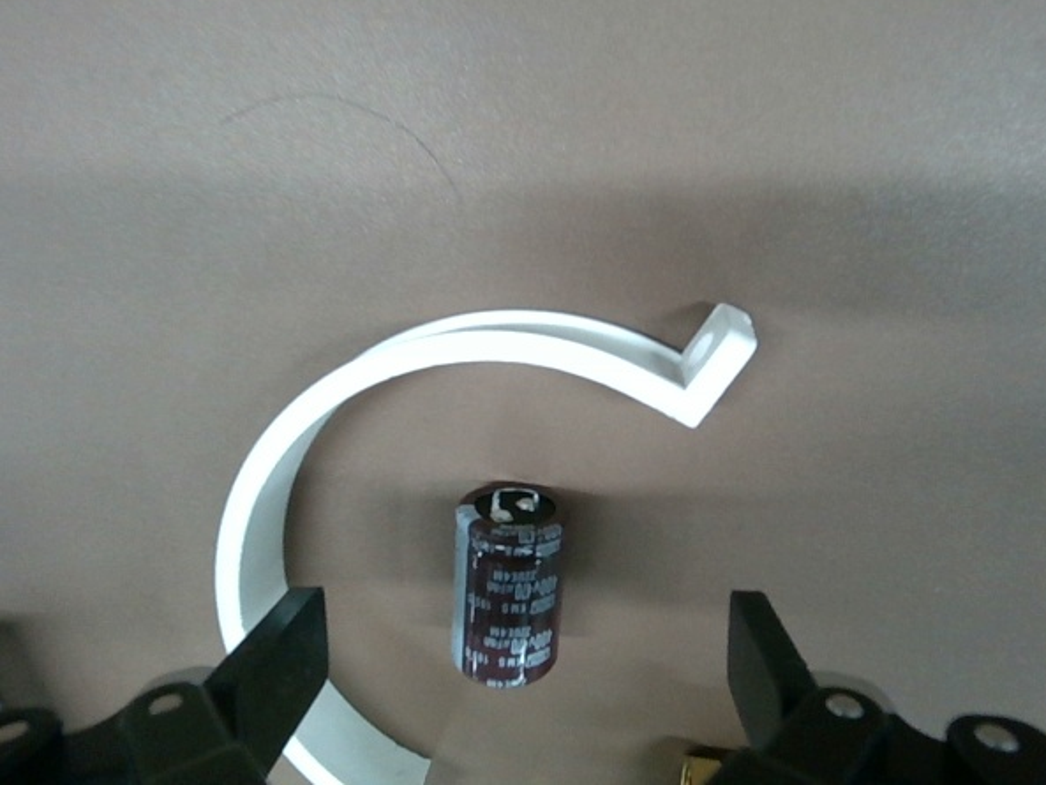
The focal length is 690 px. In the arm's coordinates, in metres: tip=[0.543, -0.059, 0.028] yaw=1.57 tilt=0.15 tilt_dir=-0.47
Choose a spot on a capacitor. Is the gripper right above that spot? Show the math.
Capacitor: at (512, 584)
Where the gripper would land: (531, 608)
Error right in the image ≈ -0.004 m
Error up in the image ≈ 0.007 m
Image right, in the arm's axes = (cos(yaw), sin(yaw)) = (cos(1.57), sin(1.57)) = (0.001, 1.000)
Image up, in the arm's axes = (-sin(yaw), cos(yaw)) = (-1.000, 0.001)
Move = error right · image right + error up · image up = -0.004 · (0.001, 1.000) + 0.007 · (-1.000, 0.001) = (-0.007, -0.004) m
Target = tip + move = (0.543, -0.059) + (-0.007, -0.004) = (0.536, -0.063) m
Distance to move = √((-0.007)² + (-0.004)²) = 0.008 m
Lined up (within 0.02 m)? 0.008 < 0.02, so yes
